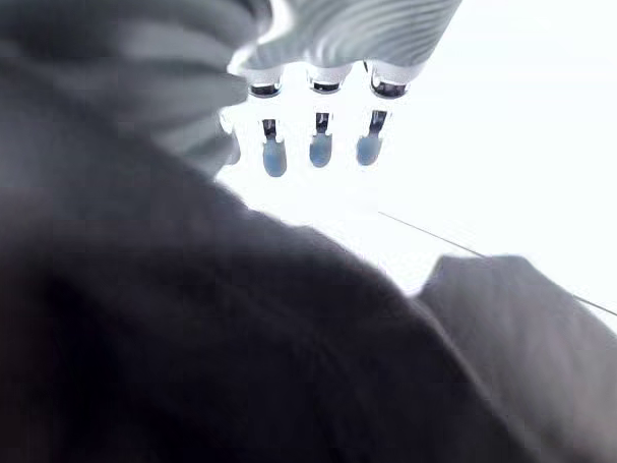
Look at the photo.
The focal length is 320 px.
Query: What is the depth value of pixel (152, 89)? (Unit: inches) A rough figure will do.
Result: Somewhere near 2in.
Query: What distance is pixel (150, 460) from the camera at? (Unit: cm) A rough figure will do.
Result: That's 4cm.
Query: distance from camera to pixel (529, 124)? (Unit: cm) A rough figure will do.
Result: Pixel (529, 124) sits about 51cm away.
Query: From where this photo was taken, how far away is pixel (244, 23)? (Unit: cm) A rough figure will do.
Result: The depth is 7cm.
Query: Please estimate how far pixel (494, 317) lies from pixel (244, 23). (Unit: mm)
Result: Close to 88mm.
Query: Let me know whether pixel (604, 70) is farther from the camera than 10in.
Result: Yes.
